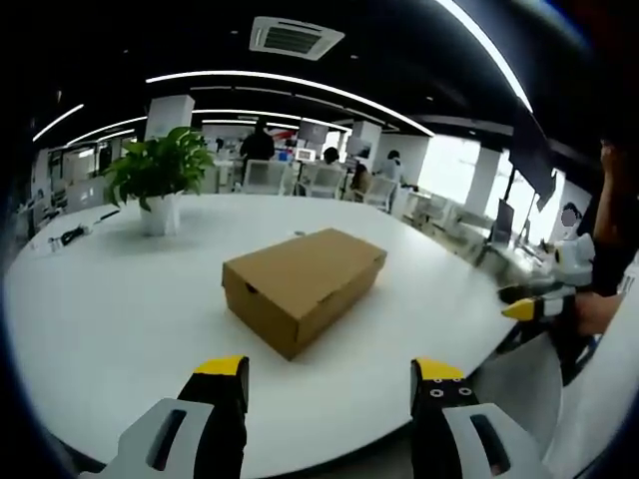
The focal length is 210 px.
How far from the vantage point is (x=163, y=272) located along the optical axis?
0.36 m

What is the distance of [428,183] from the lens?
4959 mm

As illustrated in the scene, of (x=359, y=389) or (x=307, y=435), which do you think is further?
(x=359, y=389)

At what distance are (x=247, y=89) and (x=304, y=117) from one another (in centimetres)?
224.8

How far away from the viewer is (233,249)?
0.51 meters

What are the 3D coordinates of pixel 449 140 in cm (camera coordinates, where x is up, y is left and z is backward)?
(314.8, -320.0, -429.3)

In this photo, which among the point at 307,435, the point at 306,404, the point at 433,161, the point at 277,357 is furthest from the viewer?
the point at 433,161

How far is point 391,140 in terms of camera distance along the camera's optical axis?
5675 mm

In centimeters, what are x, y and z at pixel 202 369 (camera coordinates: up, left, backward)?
(-5.6, 6.3, -8.0)

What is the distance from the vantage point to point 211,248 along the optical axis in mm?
496

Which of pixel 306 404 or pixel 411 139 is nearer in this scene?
pixel 306 404

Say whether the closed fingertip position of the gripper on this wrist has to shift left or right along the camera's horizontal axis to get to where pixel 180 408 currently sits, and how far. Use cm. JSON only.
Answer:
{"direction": "left", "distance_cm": 5.3}

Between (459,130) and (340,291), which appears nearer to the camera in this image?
(340,291)

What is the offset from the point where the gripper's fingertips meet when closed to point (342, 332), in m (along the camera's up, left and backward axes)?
(-0.077, -0.025, -0.219)

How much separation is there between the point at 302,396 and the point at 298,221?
677mm

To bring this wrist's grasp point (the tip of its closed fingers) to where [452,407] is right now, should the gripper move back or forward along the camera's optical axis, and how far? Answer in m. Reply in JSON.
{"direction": "back", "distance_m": 0.070}

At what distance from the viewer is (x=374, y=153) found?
572.8cm

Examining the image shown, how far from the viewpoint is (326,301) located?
27.4 cm

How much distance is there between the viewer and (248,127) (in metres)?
5.02

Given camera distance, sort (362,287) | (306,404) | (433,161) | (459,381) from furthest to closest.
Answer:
(433,161)
(362,287)
(306,404)
(459,381)

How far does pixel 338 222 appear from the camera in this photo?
90.0cm

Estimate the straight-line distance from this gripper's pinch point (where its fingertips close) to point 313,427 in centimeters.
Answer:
16.3

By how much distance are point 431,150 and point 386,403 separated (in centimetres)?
620.1

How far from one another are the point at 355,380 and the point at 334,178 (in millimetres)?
2724

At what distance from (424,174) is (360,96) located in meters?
2.73

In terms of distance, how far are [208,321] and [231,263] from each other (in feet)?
0.36

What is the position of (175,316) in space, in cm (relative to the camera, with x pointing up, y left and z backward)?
(-10.0, 26.4, -27.7)
